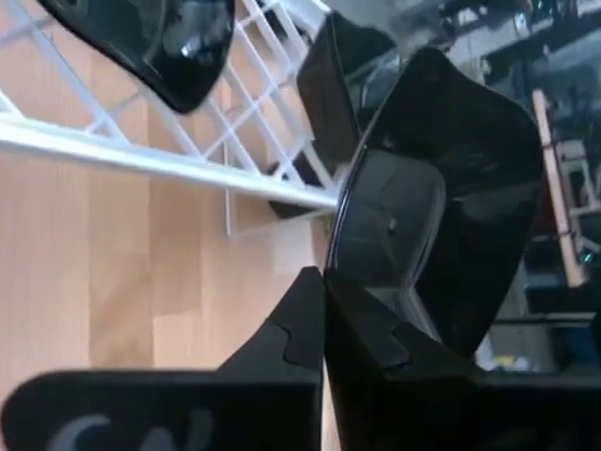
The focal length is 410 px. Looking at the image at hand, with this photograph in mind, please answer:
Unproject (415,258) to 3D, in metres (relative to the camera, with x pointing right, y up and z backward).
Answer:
(0.040, -0.012, -0.145)

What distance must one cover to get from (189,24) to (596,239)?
9.795 ft

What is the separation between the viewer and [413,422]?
4.8cm

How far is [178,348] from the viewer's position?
0.977 feet

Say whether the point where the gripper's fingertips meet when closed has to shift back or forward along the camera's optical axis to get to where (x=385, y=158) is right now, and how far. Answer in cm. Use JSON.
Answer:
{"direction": "forward", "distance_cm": 2.1}

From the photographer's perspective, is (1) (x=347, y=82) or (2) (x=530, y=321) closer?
(1) (x=347, y=82)

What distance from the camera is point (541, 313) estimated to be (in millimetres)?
2767

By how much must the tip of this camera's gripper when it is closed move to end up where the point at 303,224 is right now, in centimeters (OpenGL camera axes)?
(-0.2, 2.0, -33.3)

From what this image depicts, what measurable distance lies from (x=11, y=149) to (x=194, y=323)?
0.734 feet

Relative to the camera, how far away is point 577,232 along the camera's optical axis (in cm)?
257.2

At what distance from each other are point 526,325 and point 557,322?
200 mm

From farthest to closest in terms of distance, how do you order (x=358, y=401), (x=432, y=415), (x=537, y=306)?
(x=537, y=306) → (x=358, y=401) → (x=432, y=415)

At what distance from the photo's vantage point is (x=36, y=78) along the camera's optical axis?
0.25 metres

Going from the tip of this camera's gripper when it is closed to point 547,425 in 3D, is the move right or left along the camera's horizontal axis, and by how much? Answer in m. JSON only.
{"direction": "right", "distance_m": 0.017}

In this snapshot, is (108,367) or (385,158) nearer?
(385,158)

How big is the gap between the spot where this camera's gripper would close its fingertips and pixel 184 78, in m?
0.08

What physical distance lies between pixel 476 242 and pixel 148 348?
22.8 cm

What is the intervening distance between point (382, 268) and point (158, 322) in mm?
207

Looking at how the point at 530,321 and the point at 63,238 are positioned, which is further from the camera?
the point at 530,321

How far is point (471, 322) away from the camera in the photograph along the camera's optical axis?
150mm

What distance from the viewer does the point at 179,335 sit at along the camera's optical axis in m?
0.30

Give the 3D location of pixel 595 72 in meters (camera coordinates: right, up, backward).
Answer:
(1.807, 0.942, -2.579)

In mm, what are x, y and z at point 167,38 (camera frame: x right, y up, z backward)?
(-42, 59, -125)

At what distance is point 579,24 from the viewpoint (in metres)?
2.68

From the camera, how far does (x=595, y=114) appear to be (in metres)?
2.54

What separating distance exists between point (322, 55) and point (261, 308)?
0.748ft

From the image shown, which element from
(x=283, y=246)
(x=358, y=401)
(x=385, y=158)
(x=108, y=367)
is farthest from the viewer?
(x=283, y=246)
